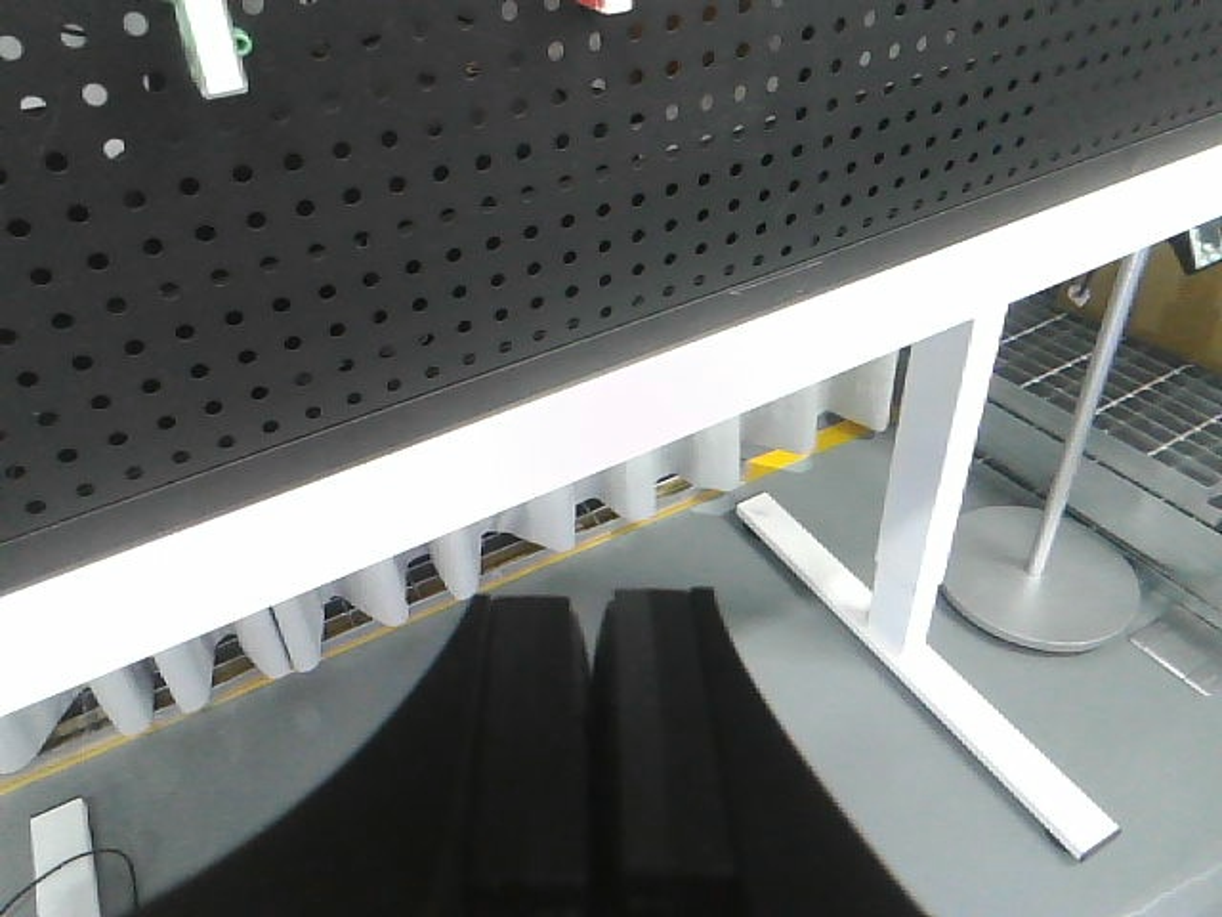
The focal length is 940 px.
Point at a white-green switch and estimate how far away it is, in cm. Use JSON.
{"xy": [210, 46], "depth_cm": 24.8}
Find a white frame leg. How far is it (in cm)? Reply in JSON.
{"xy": [917, 518], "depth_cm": 111.1}
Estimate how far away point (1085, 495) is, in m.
1.401
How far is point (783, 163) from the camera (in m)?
0.389
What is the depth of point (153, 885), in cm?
109.2
